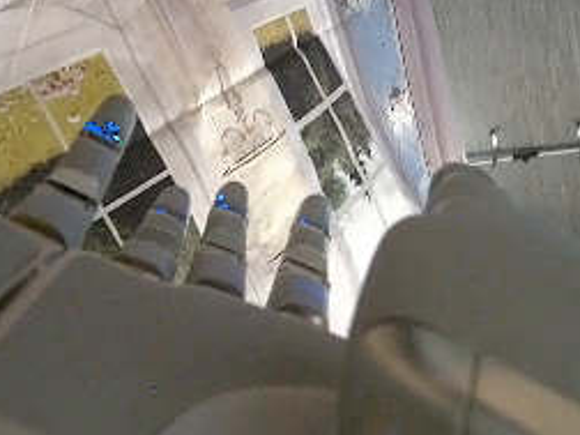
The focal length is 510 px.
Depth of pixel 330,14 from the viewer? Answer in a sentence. Looking through the camera, pixel 330,14 is about 77.6 cm away.
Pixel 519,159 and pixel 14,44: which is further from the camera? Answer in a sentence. Of pixel 519,159 and pixel 14,44, the one with the larger depth is pixel 519,159.
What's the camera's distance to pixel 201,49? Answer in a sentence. From the viewpoint of this photo, pixel 201,49 is 54.5 cm away.
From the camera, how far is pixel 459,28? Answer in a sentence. In this image, the depth of pixel 459,28 is roughly 186.8 cm.
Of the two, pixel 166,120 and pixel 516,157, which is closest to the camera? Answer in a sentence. Of pixel 166,120 and pixel 516,157, the one in front from the camera's view is pixel 166,120.
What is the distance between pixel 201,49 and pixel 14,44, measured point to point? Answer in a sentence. Pixel 201,49 and pixel 14,44 sit about 18.6 cm from each other.
